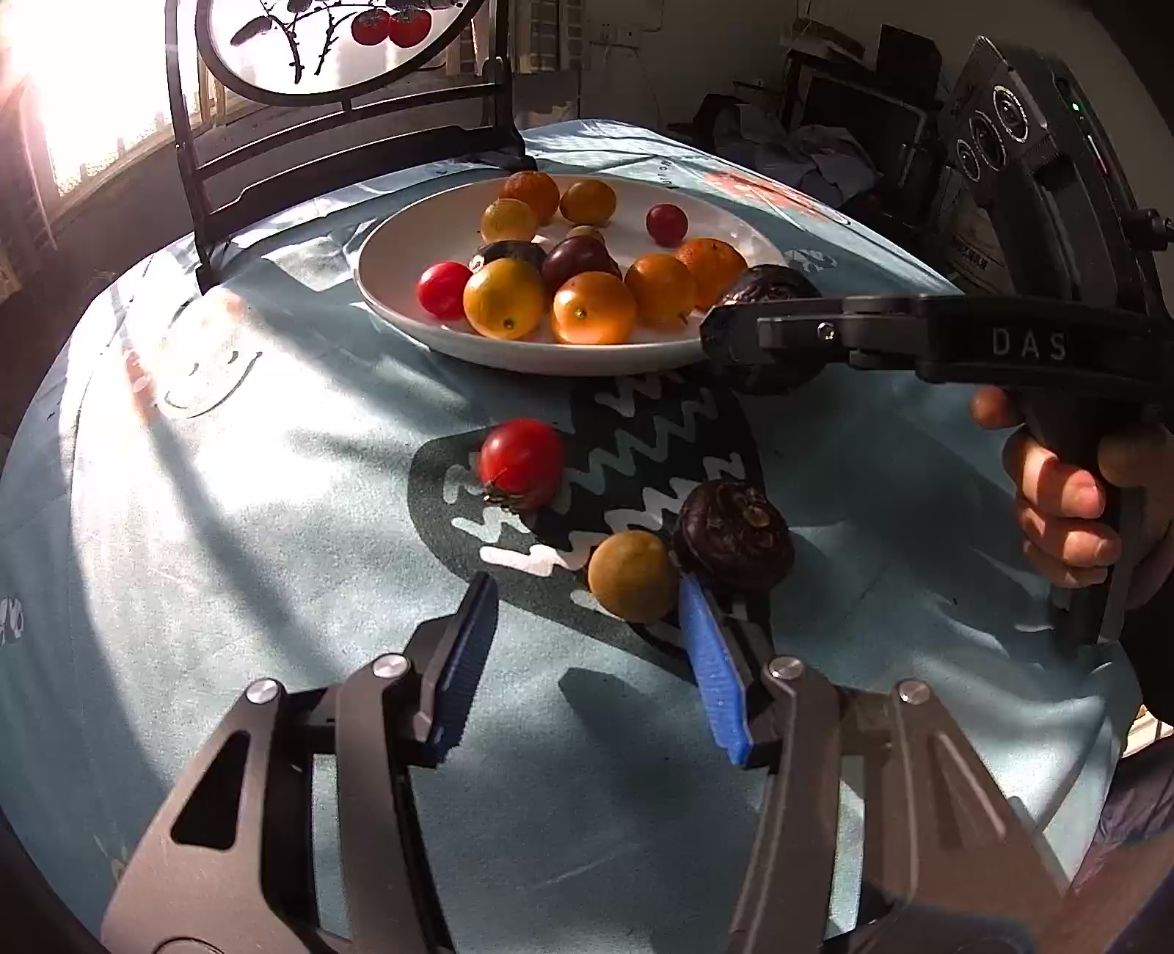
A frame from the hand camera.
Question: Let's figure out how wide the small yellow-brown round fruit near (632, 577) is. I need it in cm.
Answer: 2.5 centimeters

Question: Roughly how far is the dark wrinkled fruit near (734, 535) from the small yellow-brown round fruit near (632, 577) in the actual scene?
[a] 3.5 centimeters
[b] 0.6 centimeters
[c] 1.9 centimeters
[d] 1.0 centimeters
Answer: [a]

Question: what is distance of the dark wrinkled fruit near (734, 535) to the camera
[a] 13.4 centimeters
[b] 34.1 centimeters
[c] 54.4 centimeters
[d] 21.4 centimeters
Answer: [a]

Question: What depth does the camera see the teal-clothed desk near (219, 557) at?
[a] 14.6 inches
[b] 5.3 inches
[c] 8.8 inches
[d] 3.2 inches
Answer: [b]

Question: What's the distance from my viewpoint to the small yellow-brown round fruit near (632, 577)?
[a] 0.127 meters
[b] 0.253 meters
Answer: [a]

